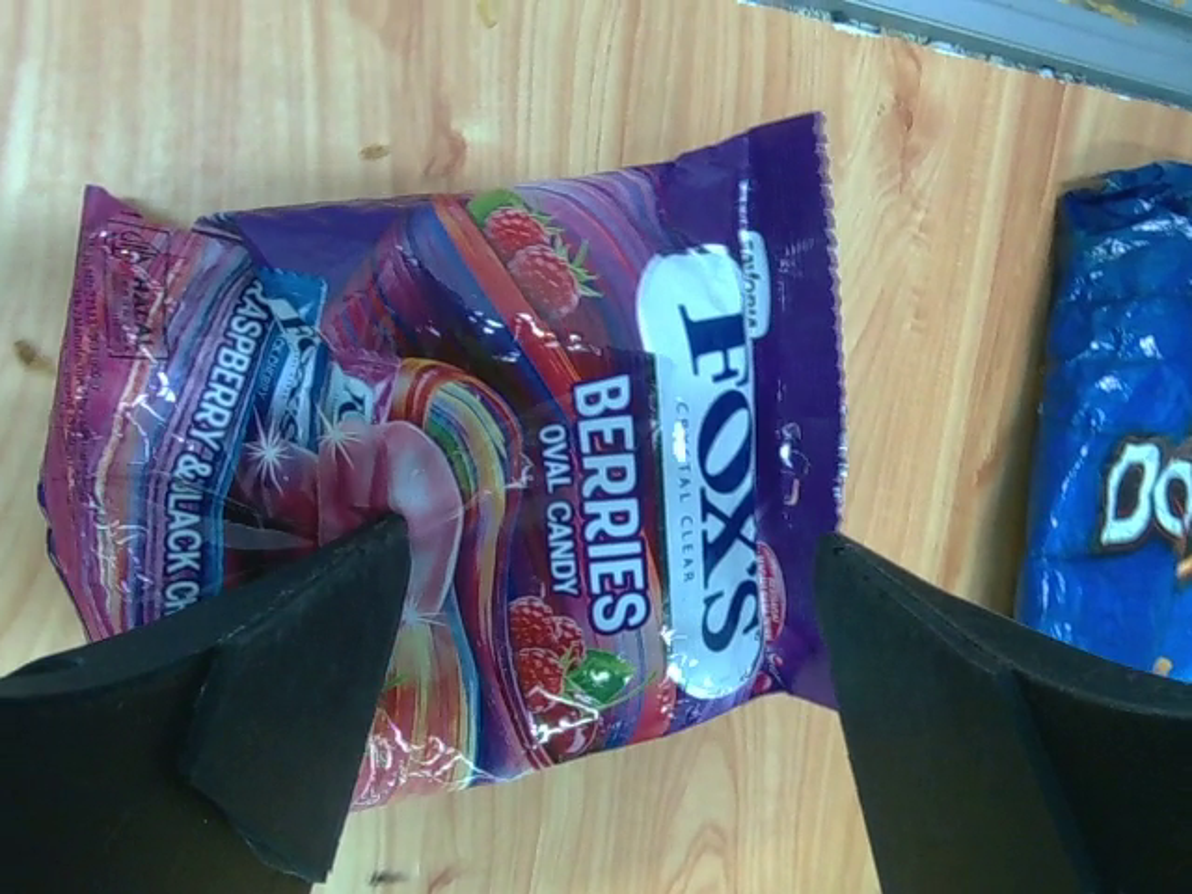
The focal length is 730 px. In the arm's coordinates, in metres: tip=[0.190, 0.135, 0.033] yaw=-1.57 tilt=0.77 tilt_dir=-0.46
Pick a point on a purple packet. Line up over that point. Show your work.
Purple packet: pixel (287, 427)
Where the gripper would land: (559, 509)
Error right in the image: about -0.058 m
Error up in the image: about 0.028 m
Image right, in the arm's axes = (cos(yaw), sin(yaw)) = (cos(-1.57), sin(-1.57)) = (0.001, -1.000)
Image up, in the arm's axes = (-sin(yaw), cos(yaw)) = (1.000, 0.001)
Move = error right * image right + error up * image up = -0.058 * (0.001, -1.000) + 0.028 * (1.000, 0.001) = (0.028, 0.058) m
Goal = tip + move = (0.190, 0.135) + (0.028, 0.058) = (0.218, 0.193) m
Length of the move = sqrt(0.028^2 + 0.058^2) = 0.064 m
Lined up to begin with (within 0.02 m)? 0.064 >= 0.02, so no
